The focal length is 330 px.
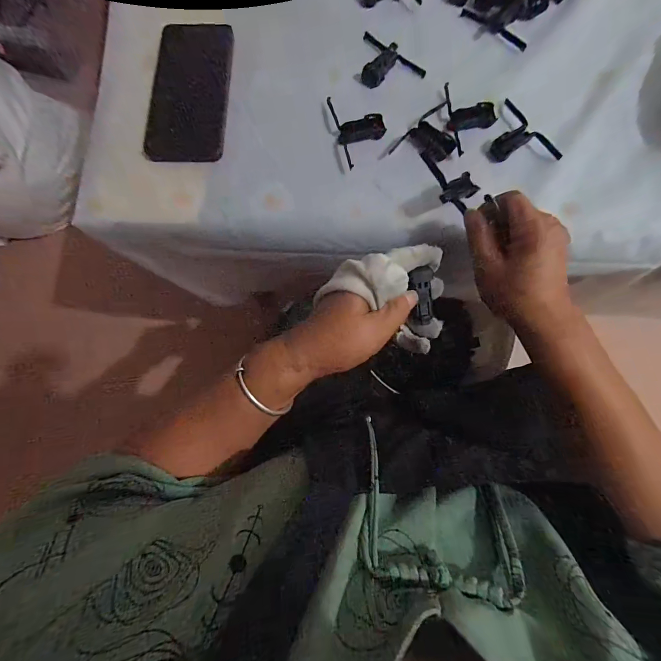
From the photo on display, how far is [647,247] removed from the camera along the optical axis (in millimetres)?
334

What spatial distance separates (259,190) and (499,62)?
300 millimetres

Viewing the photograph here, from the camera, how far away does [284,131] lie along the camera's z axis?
0.346 metres

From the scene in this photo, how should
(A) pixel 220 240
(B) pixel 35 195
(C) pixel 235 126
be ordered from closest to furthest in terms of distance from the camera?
(A) pixel 220 240 → (C) pixel 235 126 → (B) pixel 35 195

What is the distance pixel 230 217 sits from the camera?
0.323m

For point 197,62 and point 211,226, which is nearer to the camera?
point 211,226

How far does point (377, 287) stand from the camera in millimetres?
235

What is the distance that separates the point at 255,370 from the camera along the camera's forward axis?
0.832ft

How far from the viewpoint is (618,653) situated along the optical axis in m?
0.149

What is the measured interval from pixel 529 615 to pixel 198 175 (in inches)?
16.46

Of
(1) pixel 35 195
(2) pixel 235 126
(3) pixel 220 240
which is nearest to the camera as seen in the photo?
(3) pixel 220 240

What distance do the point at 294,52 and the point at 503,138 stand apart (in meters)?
0.243

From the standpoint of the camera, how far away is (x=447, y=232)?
0.326m

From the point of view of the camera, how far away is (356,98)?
0.356 m

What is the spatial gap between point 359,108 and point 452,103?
0.096 meters

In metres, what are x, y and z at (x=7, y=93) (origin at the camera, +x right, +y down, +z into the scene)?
(-0.656, -0.482, 0.673)

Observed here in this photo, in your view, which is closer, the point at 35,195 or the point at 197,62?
the point at 197,62

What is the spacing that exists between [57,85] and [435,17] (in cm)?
113.9

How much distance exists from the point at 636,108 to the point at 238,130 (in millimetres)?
423

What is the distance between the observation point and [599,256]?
339 millimetres

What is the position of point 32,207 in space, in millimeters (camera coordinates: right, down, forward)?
(-705, -292, 784)

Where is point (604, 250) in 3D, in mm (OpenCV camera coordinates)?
(278, -82, 336)

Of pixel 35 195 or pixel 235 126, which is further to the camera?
pixel 35 195
